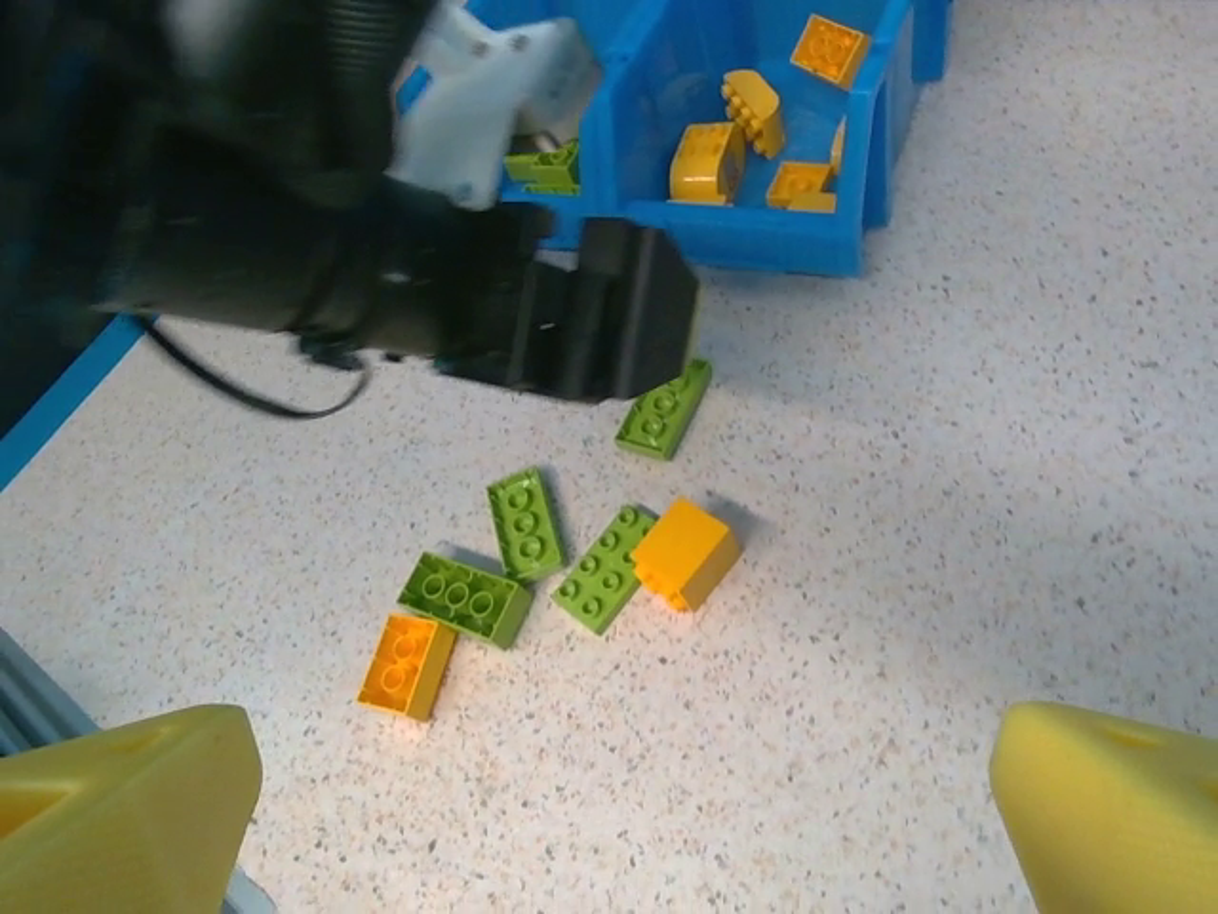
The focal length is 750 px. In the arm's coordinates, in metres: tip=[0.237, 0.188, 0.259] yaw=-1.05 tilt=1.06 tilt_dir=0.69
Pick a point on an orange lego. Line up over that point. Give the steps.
Orange lego: pixel (404, 676)
Where the gripper would land: (811, 881)
Error right in the picture: about -0.182 m
Error up in the picture: about 0.092 m
Picture right, in the arm's axes = (cos(yaw), sin(yaw)) = (cos(-1.05), sin(-1.05)) = (0.498, -0.867)
Picture up, in the arm's axes = (-sin(yaw), cos(yaw)) = (0.867, 0.498)
Move = error right * picture right + error up * picture up = -0.182 * (0.498, -0.867) + 0.092 * (0.867, 0.498) = (-0.011, 0.204) m
Target = tip + move = (0.237, 0.188) + (-0.011, 0.204) = (0.226, 0.392) m
Length of the move = sqrt((-0.011)^2 + 0.204^2) = 0.204 m
Lined up before the move (within 0.02 m)? 0.204 >= 0.02, so no
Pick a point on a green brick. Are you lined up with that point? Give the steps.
Green brick: pixel (602, 581)
Where the gripper would land: (811, 881)
Error right in the picture: about -0.082 m
Error up in the picture: about 0.132 m
Picture right, in the arm's axes = (cos(yaw), sin(yaw)) = (cos(-1.05), sin(-1.05)) = (0.498, -0.867)
Picture up, in the arm's axes = (-sin(yaw), cos(yaw)) = (0.867, 0.498)
Move = error right * picture right + error up * picture up = -0.082 * (0.498, -0.867) + 0.132 * (0.867, 0.498) = (0.074, 0.137) m
Target = tip + move = (0.237, 0.188) + (0.074, 0.137) = (0.311, 0.325) m
Length of the move = sqrt(0.074^2 + 0.137^2) = 0.156 m
Lined up (within 0.02 m)? 0.156 >= 0.02, so no
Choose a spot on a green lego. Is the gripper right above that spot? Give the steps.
Green lego: pixel (530, 543)
Where the gripper would land: (811, 881)
Error right in the picture: about -0.124 m
Error up in the picture: about 0.162 m
Picture right, in the arm's axes = (cos(yaw), sin(yaw)) = (cos(-1.05), sin(-1.05)) = (0.498, -0.867)
Picture up, in the arm's axes = (-sin(yaw), cos(yaw)) = (0.867, 0.498)
Move = error right * picture right + error up * picture up = -0.124 * (0.498, -0.867) + 0.162 * (0.867, 0.498) = (0.079, 0.188) m
Target = tip + move = (0.237, 0.188) + (0.079, 0.188) = (0.316, 0.376) m
Length of the move = sqrt(0.079^2 + 0.188^2) = 0.204 m
Lined up (within 0.02 m)? 0.204 >= 0.02, so no
